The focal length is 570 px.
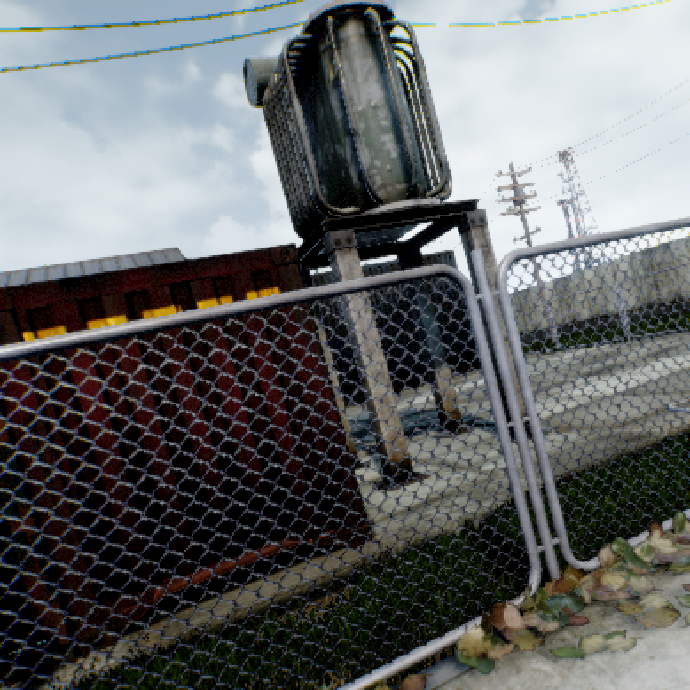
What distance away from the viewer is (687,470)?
483cm

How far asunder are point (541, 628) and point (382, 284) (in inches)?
82.4

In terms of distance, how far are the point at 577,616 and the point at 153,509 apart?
3.56m

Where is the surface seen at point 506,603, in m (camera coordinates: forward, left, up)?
(3.08, -0.93, -1.49)

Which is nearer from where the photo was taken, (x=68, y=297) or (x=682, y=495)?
(x=682, y=495)

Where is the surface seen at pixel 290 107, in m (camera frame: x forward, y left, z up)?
(8.45, 0.73, 3.35)

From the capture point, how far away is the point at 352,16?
26.7 ft

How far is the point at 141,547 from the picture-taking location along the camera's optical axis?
4910 mm

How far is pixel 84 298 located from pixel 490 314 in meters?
3.47

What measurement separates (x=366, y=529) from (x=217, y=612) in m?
1.54

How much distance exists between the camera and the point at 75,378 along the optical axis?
492 cm

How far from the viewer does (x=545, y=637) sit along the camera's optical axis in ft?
9.78

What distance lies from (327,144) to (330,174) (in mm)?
432

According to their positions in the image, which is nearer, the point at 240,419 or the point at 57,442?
the point at 57,442

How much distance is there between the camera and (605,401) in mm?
9456

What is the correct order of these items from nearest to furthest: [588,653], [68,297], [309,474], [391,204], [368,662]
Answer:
[588,653] < [368,662] < [68,297] < [309,474] < [391,204]

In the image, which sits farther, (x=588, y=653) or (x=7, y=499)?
(x=7, y=499)

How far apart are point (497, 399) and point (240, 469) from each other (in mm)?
2855

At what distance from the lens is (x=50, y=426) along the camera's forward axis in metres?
4.81

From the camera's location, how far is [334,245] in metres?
7.57

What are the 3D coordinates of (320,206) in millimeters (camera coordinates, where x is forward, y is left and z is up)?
(8390, 310, 1965)

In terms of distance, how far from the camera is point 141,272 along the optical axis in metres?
5.18

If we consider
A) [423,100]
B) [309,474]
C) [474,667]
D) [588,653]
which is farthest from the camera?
[423,100]
